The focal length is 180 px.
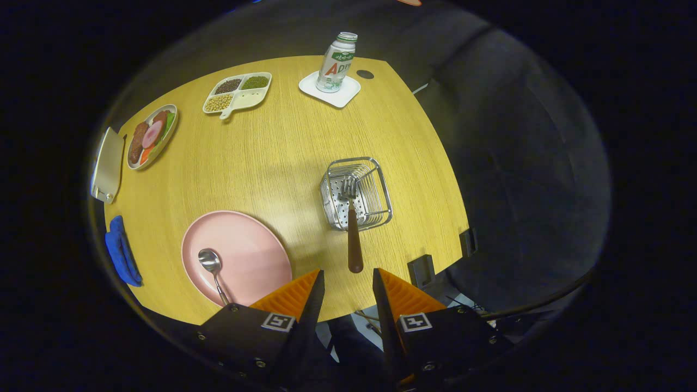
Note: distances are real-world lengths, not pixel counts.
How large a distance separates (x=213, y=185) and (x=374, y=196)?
30.5 centimetres

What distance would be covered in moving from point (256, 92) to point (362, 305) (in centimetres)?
58.1

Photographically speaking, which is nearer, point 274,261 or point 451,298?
point 274,261

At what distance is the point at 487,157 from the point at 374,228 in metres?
0.617

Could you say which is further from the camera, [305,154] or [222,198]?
[305,154]

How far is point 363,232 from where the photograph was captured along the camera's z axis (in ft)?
1.031

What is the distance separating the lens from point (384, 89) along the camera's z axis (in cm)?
43.3

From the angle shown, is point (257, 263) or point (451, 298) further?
point (451, 298)

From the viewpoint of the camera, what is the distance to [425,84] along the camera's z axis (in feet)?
1.975

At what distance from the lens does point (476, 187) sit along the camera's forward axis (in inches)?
26.15

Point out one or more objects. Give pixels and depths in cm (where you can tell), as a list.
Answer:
- bottle [337, 62]
- fork [354, 231]
- blue cloth [123, 251]
- wire cutlery holder [356, 193]
- white coaster [340, 98]: 36.4 cm
- round wooden table [282, 142]: 30.3 cm

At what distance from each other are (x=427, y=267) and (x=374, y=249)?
0.432ft

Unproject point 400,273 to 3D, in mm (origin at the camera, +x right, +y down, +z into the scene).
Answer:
(96, 175, 320)

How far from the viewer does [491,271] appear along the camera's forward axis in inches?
28.74

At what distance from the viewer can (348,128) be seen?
358 millimetres

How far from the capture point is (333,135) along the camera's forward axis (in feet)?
1.122

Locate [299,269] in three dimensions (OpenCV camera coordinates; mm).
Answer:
(-91, 137, 262)

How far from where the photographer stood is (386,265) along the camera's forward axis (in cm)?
31.4
